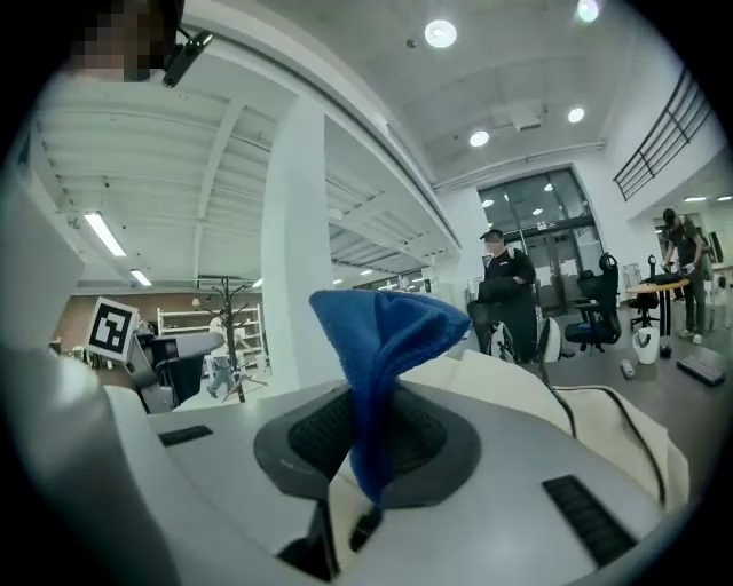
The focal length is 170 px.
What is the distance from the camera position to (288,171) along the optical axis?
1.939ft

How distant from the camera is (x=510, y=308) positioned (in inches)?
43.01

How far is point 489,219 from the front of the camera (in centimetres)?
473.1

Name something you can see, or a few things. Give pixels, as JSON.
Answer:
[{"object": "blue cloth", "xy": [385, 345]}]

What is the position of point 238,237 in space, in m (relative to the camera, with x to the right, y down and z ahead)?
(-2.285, -1.002, 2.493)

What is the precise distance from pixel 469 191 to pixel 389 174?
4979 mm

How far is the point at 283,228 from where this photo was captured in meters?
0.57

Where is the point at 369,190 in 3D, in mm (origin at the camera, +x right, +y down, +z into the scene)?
(-14, -1415, 2124)

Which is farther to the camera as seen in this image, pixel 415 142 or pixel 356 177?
pixel 415 142

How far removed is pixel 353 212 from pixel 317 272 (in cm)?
220.2

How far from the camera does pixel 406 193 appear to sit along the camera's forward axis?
6.236 ft

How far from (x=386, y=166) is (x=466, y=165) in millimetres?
5243

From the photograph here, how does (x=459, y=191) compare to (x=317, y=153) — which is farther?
(x=459, y=191)

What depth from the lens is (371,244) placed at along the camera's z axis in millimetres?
1341

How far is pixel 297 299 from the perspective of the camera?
567 millimetres

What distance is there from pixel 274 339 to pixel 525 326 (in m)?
1.56

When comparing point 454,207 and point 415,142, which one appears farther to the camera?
point 454,207

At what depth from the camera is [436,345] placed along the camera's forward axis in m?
0.10
